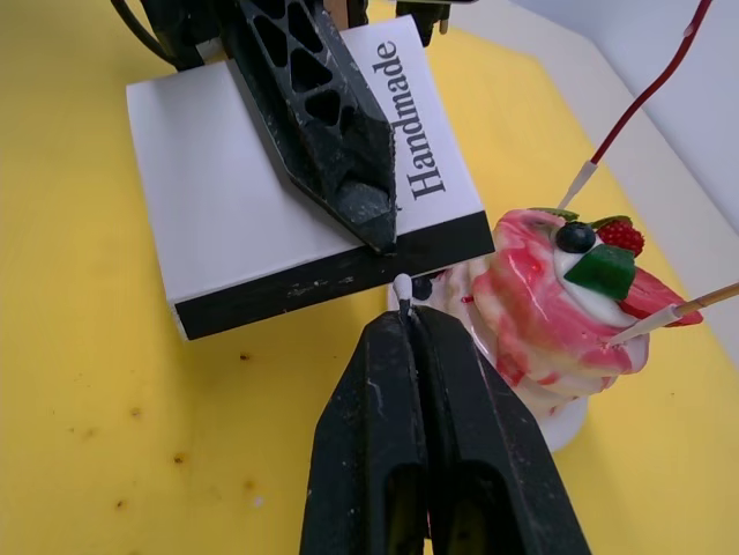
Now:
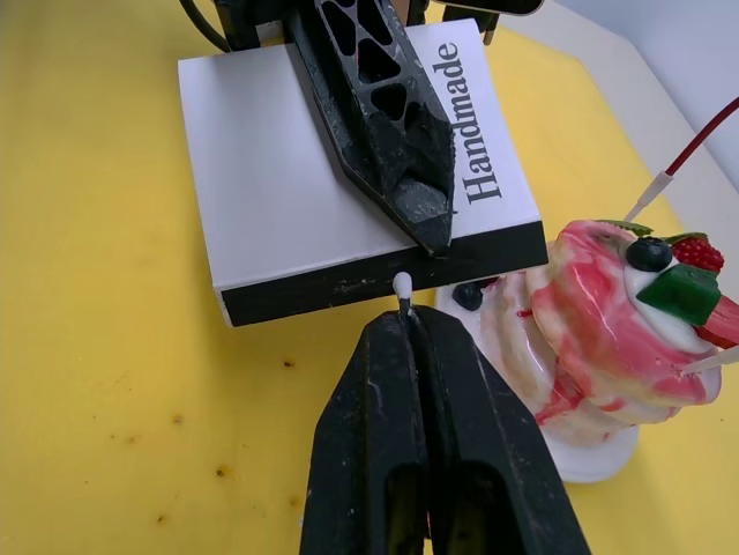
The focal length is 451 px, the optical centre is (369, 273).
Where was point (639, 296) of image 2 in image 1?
[566, 276]
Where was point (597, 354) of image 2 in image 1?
[530, 332]
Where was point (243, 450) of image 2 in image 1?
[199, 438]
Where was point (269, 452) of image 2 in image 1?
[225, 439]
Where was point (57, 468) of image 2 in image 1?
[17, 463]
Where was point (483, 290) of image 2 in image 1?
[432, 281]
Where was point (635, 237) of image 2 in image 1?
[564, 222]
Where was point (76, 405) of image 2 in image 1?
[35, 403]
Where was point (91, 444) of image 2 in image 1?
[51, 439]
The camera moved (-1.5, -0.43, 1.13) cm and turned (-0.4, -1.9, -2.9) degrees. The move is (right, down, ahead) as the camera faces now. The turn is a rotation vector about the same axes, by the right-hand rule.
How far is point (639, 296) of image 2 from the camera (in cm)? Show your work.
Match in image 1: (566, 276)
Lens distortion: small
Corrected for the turn = (566, 276) rotated by (0.4, 1.9, 2.9) degrees = (584, 283)
Parallax in x = 584 - 639 = -55 px
Pixels from centre = 584 - 369 = 215 px
Depth = (focal length × move right - pixels from centre × move ahead) / parallax = (451 × (-1.5) - 215 × 1.13) / (-55) = (-676.5 - 242.95) / (-55) = -919.45 / (-55) = 16.7 cm
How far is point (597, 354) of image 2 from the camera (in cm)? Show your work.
Match in image 1: (530, 332)
Lens distortion: small
Corrected for the turn = (530, 332) rotated by (0.4, 1.9, 2.9) degrees = (544, 338)
Parallax in x = 544 - 597 = -53 px
Pixels from centre = 544 - 369 = 175 px
Depth = (focal length × move right - pixels from centre × move ahead) / parallax = (451 × (-1.5) - 175 × 1.13) / (-53) = (-676.5 - 197.75) / (-53) = -874.25 / (-53) = 16.5 cm
